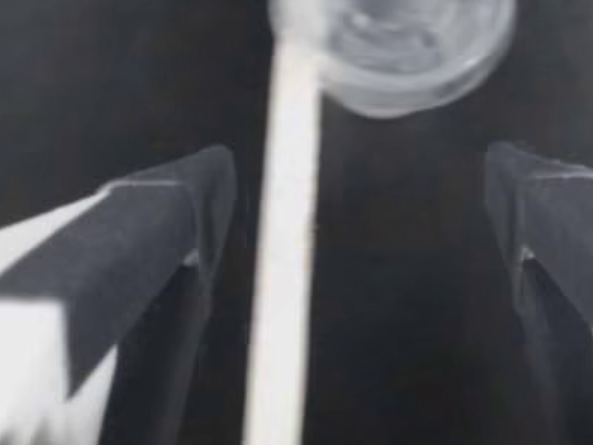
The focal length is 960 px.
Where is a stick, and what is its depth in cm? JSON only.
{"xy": [286, 218], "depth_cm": 20.1}
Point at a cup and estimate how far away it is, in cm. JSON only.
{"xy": [396, 2], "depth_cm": 18.4}
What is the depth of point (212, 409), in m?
0.19
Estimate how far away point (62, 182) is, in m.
0.20
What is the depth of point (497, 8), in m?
0.18
